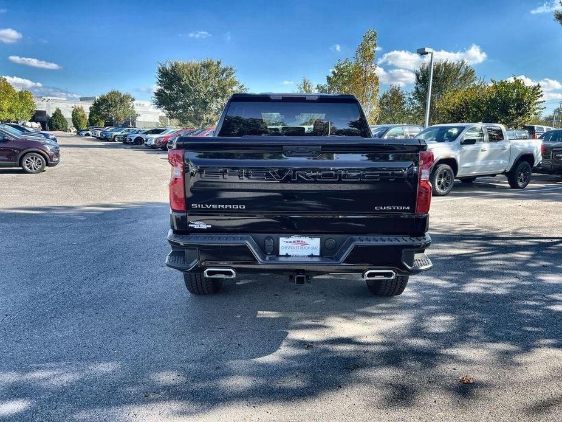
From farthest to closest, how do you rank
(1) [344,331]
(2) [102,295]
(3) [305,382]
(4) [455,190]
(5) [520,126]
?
1. (5) [520,126]
2. (4) [455,190]
3. (2) [102,295]
4. (1) [344,331]
5. (3) [305,382]

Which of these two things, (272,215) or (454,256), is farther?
(454,256)

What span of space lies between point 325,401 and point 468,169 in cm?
1002

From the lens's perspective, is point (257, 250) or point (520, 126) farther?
point (520, 126)

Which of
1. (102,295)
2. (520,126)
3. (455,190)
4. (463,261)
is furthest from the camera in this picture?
(520,126)

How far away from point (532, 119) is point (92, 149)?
2937cm

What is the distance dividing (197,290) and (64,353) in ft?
4.43

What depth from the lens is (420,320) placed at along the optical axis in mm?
3762

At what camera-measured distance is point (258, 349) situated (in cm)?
325

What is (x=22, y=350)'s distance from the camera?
10.4 feet

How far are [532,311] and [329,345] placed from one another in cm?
220

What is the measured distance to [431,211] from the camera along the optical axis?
28.3 ft

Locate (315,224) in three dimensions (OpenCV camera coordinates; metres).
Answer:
(0.28, 0.11, 3.25)

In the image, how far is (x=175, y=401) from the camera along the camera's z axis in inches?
103

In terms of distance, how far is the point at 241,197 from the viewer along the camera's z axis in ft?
10.5

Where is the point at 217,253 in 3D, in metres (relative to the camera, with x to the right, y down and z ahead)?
(-0.51, 0.34, 3.21)

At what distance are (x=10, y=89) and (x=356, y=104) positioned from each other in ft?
237

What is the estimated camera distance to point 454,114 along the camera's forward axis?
79.3ft

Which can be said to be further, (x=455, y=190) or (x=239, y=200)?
(x=455, y=190)

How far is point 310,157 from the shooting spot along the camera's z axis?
316 cm

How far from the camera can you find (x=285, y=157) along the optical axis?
3.16m

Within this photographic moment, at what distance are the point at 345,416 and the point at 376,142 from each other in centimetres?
196

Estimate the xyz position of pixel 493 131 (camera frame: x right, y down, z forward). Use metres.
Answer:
(6.16, -2.32, 11.52)
